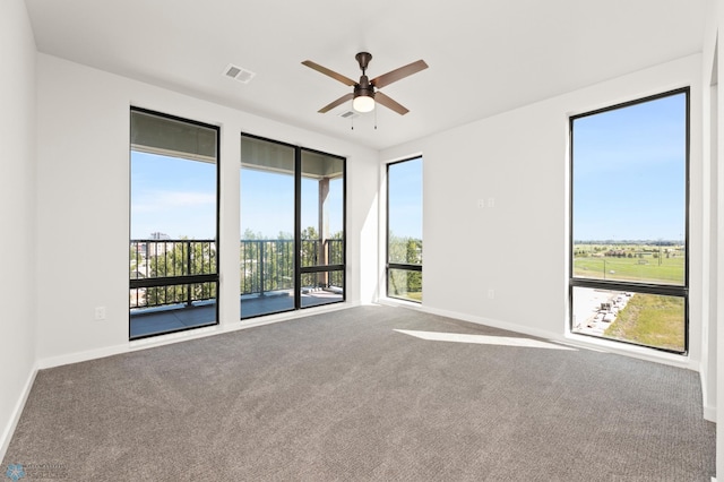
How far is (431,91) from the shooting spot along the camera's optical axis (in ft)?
11.8

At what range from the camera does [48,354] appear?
287 centimetres

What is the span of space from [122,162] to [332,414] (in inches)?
125

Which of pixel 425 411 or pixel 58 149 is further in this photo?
pixel 58 149

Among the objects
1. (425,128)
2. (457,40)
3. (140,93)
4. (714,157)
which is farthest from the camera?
(425,128)

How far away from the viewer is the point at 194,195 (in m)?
3.96

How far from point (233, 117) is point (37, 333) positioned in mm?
2942

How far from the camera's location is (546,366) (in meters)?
2.96

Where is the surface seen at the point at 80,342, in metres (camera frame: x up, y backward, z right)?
(-0.94, -3.03, -2.62)

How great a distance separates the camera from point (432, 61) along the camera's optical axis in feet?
9.89

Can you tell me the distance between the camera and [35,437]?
6.06ft

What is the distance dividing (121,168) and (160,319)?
6.05ft

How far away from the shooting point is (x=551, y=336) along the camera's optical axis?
376 cm

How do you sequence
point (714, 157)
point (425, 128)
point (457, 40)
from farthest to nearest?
point (425, 128) > point (457, 40) > point (714, 157)

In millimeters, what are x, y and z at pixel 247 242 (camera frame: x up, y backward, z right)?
(-23, -4391, -1551)

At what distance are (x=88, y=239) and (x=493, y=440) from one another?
3.76 m

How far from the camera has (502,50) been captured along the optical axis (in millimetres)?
2840

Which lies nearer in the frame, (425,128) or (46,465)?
(46,465)

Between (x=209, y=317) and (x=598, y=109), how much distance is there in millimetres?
5174

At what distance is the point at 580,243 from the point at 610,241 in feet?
0.91

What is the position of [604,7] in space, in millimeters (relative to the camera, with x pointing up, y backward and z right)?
(1677, -2334, 1742)

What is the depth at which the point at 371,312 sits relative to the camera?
16.6 feet

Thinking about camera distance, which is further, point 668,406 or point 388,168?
point 388,168
